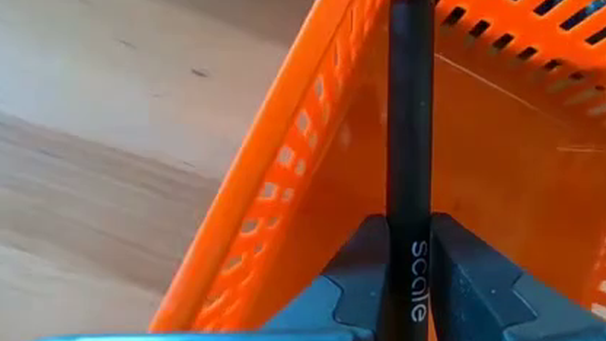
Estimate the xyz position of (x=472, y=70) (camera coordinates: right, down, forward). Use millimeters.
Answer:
(49, -29, 131)

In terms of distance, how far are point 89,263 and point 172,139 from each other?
1.47 inches

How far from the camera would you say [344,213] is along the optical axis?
131mm

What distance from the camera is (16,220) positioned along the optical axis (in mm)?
128

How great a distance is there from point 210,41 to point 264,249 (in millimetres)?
57

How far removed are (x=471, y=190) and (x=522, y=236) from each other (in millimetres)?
21

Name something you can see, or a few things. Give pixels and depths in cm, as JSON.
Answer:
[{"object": "black pen", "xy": [410, 110], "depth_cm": 9.2}, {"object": "barrel", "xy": [411, 273], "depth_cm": 9.0}]

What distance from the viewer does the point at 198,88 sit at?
0.13 meters

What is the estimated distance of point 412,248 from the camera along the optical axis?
0.298ft

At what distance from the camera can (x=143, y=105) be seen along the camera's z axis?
0.13 meters

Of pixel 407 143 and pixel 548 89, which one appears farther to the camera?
pixel 548 89

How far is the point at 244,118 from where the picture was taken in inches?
5.14

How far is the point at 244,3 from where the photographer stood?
13.1cm

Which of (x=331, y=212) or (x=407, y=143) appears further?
(x=331, y=212)

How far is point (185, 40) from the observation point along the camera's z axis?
0.13 meters

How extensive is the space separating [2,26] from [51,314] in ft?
0.24

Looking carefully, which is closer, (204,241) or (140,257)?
(204,241)

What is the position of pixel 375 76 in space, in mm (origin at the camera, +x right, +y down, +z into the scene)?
(21, -27, 131)
